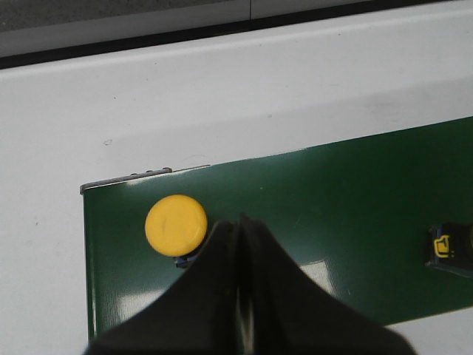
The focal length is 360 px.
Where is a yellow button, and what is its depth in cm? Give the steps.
Pixel: (176, 220)
Edges: (166, 255), (186, 195)
Span in the image = √((186 − 166)² + (255 − 195)²) = 63 px
Real span ≈ 4.4 cm
Distance from the camera = focal length × real span / span in the image = 360 × 4.4 / 63 = 25.1 cm
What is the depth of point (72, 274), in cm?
35.4
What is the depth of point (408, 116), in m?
0.397
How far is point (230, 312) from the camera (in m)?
0.063
